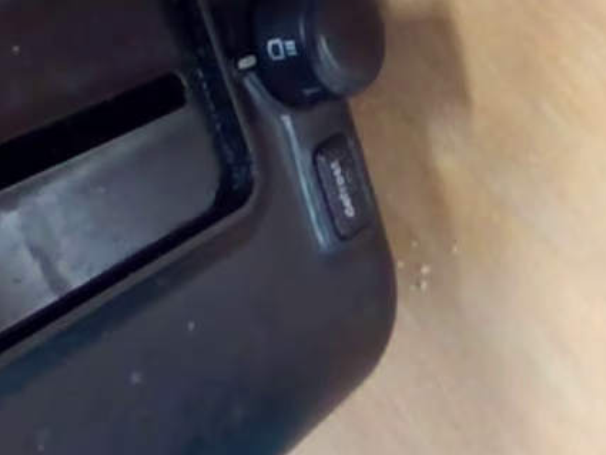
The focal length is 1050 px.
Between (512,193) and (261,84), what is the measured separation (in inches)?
3.84

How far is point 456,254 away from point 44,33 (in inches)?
6.70

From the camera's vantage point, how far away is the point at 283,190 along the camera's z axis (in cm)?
29.5

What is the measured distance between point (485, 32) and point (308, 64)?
70 mm

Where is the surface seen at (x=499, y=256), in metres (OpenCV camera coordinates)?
(0.066, 0.010, 0.350)

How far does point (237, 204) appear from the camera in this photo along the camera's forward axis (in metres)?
0.281

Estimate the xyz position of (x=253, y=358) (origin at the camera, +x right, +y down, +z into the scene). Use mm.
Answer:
(-13, 35, 282)

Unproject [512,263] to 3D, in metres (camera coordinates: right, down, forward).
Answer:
(0.070, 0.012, 0.348)

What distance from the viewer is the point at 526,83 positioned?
1.048 feet

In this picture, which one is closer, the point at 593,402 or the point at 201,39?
the point at 201,39

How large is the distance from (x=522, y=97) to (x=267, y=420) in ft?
0.413

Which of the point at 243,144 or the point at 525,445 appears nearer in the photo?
the point at 243,144

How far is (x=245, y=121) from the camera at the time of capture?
28.6 cm

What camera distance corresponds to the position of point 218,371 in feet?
0.890

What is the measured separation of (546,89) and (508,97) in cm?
1.4

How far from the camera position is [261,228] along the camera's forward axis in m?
0.286

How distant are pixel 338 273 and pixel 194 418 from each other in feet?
0.226

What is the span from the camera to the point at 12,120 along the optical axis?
23.7 centimetres

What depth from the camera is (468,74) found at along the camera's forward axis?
1.088ft

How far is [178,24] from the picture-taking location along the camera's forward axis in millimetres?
275
